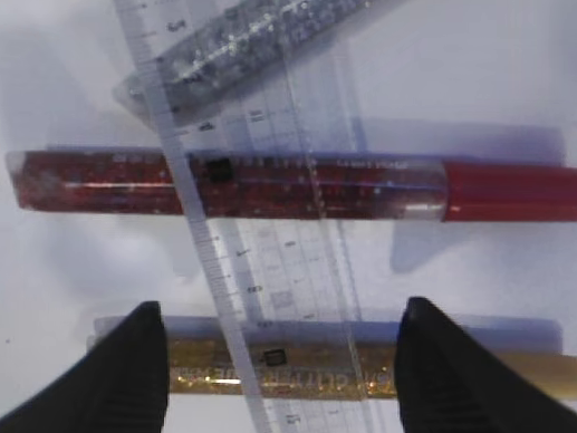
### Compute the depth of the silver glue pen at x=292, y=16 in camera coordinates.
(1) 73 millimetres
(2) 107 millimetres
(2) 107 millimetres

### Estimate how far the gold glue pen at x=371, y=373 lies from the silver glue pen at x=292, y=16 in the physical scene.
(1) 129 millimetres
(2) 91 millimetres
(2) 91 millimetres

### Give the depth of the red glue pen at x=292, y=185 relative to the camera.
(1) 123 millimetres
(2) 64 millimetres
(1) 123 millimetres

### Depth estimate for the gold glue pen at x=371, y=373, please.
(1) 145 millimetres
(2) 687 millimetres
(3) 244 millimetres
(4) 409 millimetres
(1) 145 millimetres

### Looking at this photo, what's the depth of the spot at pixel x=481, y=0?
(1) 77 millimetres
(2) 180 millimetres
(3) 118 millimetres
(4) 276 millimetres
(3) 118 millimetres

### how about the spot at pixel x=213, y=299, is it farther than 58 millimetres from the camera
(1) Yes
(2) No
(1) Yes

### How far off is the spot at pixel x=258, y=379 from whoever took this picture?
(1) 351 millimetres
(2) 547 millimetres
(3) 225 millimetres
(4) 144 millimetres
(4) 144 millimetres

